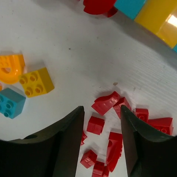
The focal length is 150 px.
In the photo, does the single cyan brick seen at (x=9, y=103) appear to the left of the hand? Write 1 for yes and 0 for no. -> 1
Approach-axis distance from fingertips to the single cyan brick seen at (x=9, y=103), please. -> about 3.1 cm
